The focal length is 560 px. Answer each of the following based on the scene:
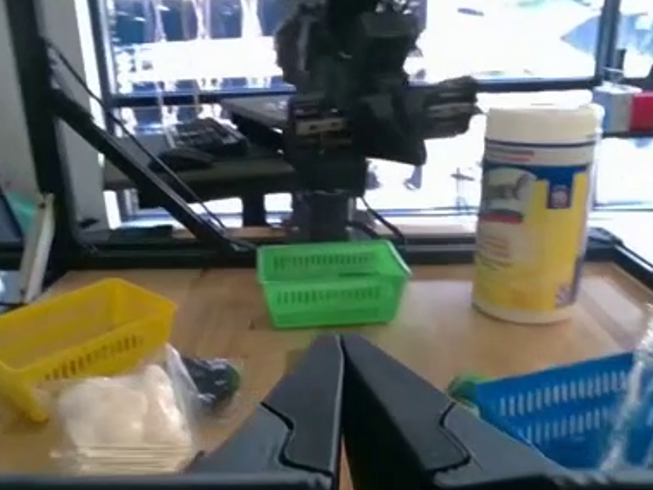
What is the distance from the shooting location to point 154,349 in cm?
48.7

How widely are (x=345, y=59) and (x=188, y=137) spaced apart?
2.314ft

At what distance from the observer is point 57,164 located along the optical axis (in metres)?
0.690

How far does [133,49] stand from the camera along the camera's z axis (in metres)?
3.279

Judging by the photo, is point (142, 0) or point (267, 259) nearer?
point (267, 259)

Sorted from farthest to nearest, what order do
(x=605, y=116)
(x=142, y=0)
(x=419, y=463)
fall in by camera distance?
(x=142, y=0), (x=605, y=116), (x=419, y=463)

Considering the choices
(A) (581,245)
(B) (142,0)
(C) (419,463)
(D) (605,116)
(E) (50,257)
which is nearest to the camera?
(C) (419,463)

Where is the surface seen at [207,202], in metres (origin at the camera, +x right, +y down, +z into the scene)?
(-0.221, -0.078, 1.024)

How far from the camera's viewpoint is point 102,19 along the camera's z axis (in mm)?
3222

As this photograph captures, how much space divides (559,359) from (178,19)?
3241mm

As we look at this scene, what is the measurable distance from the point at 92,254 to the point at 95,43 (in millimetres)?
2931

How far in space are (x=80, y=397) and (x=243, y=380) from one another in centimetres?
15.4

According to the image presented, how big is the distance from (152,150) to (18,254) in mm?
396

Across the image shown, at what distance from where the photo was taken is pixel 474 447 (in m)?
0.063

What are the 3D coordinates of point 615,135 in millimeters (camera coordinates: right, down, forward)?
(1073, -406, 2140)

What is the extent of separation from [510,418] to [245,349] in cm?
25.6

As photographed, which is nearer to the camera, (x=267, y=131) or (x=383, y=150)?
(x=383, y=150)

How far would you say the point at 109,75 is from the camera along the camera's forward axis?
10.880 feet

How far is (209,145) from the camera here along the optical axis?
1.099 metres

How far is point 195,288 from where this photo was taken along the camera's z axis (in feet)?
2.223

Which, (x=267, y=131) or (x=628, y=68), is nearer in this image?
(x=267, y=131)

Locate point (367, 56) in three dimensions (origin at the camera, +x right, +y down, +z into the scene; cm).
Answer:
(3.6, -17.0, 50.8)

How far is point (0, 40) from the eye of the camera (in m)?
3.001
